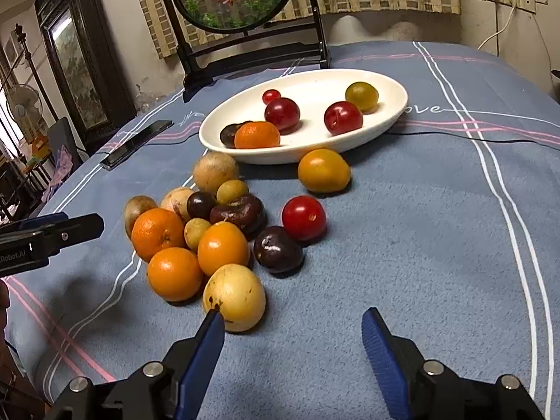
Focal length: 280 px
> If a divider were set up midway between the red tomato seen at (x=302, y=216) and the big orange seen at (x=158, y=228), which compartment would the red tomato seen at (x=302, y=216) end up in, from the camera's view: right or left?
Right
> If the big orange seen at (x=158, y=228) gets towed away from the middle of the image, which side goes last, right or left?
Right
